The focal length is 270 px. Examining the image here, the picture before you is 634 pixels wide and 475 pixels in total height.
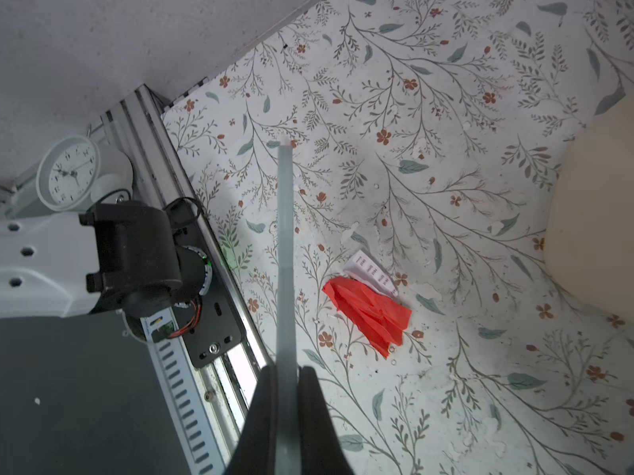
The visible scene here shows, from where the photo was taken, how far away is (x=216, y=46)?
1.411 ft

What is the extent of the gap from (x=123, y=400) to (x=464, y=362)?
1.293ft

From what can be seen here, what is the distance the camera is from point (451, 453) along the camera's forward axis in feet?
0.888

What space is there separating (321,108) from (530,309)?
1.036 feet

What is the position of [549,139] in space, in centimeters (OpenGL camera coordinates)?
(25.3, 10.2, -32.0)

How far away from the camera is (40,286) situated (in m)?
0.148

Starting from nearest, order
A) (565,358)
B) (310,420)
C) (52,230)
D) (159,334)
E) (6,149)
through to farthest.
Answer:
(310,420)
(52,230)
(565,358)
(159,334)
(6,149)

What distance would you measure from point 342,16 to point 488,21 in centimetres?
18.8

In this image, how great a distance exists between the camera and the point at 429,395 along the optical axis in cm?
28.2

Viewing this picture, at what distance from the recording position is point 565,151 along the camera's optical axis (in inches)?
12.45

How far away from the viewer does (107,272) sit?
0.569 feet

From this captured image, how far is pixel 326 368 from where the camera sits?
29.7 cm

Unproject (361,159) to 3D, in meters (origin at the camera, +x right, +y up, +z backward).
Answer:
(0.054, 0.092, -0.340)

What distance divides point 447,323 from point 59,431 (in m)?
0.488

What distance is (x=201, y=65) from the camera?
0.440 m

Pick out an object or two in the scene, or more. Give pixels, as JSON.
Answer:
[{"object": "thin pale brush", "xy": [285, 246]}]

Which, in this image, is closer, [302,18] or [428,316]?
[428,316]

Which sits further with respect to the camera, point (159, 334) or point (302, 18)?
point (302, 18)
